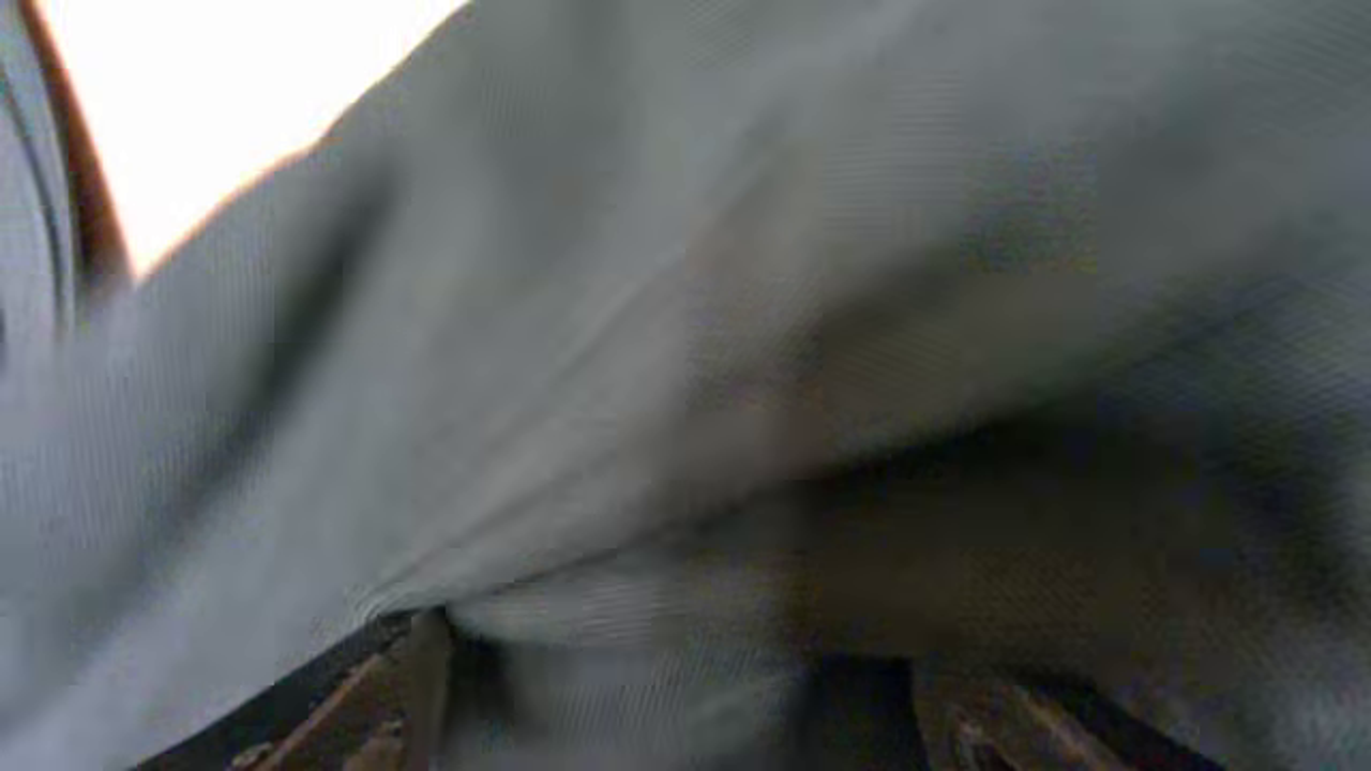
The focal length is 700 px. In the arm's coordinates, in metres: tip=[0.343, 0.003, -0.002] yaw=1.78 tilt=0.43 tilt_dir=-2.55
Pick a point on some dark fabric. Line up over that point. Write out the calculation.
Dark fabric: pixel (767, 335)
Spot straight below the gripper: (677, 637)
Offset right in the picture ≈ 0.012 m
Offset up in the picture ≈ 0.040 m
Picture right, in the arm's axes = (cos(yaw), sin(yaw)) = (cos(1.78), sin(1.78)) = (-0.208, 0.978)
Picture up, in the arm's axes = (-sin(yaw), cos(yaw)) = (-0.978, -0.208)
Move = offset right × picture right + offset up × picture up = 0.012 × (-0.208, 0.978) + 0.040 × (-0.978, -0.208) = (-0.042, 0.003) m
New position = tip + move = (0.343, 0.003) + (-0.042, 0.003) = (0.301, 0.006) m
Distance to move = √((-0.042)² + 0.003²) = 0.042 m
Lined up before moving (within 0.02 m)? 0.042 ≥ 0.02, so no
